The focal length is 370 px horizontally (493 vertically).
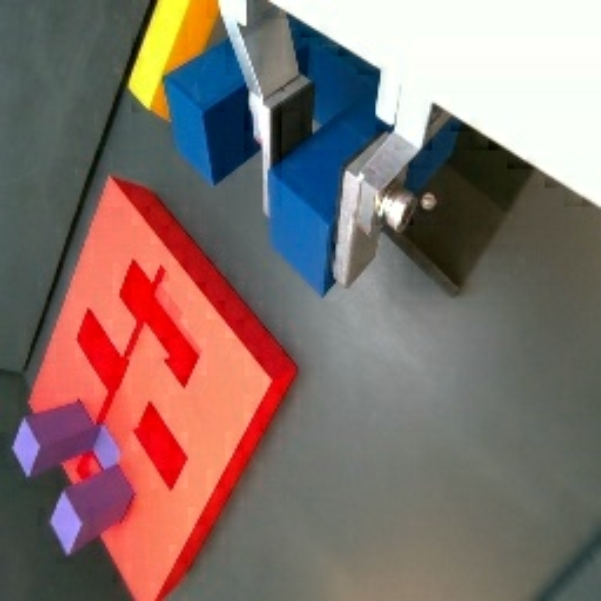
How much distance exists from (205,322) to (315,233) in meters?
0.196

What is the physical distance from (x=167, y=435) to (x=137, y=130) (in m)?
0.259

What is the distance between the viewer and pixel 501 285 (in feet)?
0.873

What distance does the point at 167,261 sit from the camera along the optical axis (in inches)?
13.00

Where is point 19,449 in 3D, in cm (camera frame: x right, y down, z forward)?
(-25.4, 10.2, 33.8)

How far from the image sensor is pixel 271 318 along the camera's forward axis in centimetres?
34.7

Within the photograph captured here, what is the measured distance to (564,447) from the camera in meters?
0.251

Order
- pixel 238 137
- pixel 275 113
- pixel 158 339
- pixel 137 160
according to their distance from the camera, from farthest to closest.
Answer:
pixel 137 160 → pixel 158 339 → pixel 238 137 → pixel 275 113

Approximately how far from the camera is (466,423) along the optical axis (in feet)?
0.909

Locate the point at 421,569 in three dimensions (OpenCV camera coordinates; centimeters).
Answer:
(10.3, 16.0, 29.2)

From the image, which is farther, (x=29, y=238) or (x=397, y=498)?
(x=29, y=238)

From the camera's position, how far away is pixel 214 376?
1.018ft

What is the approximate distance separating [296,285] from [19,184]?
34.9 cm

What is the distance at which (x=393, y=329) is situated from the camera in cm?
29.9

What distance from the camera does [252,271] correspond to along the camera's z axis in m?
0.355

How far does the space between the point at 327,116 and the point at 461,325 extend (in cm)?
15.8

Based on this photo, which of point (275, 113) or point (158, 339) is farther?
point (158, 339)

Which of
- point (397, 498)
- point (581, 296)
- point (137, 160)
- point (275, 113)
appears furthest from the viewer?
point (137, 160)

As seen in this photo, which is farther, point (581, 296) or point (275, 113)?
point (581, 296)

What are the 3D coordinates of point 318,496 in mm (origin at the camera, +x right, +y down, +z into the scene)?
(22, 130, 329)

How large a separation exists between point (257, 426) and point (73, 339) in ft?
0.716

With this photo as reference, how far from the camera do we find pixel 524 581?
262 mm

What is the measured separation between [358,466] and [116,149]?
37.9 centimetres
